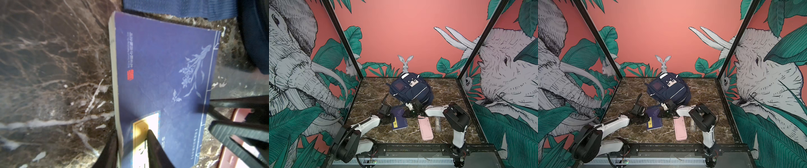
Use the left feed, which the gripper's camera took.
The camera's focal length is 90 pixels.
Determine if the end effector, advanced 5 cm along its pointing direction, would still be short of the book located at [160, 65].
No
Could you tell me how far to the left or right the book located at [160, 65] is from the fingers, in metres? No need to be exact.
0.03 m right or so.
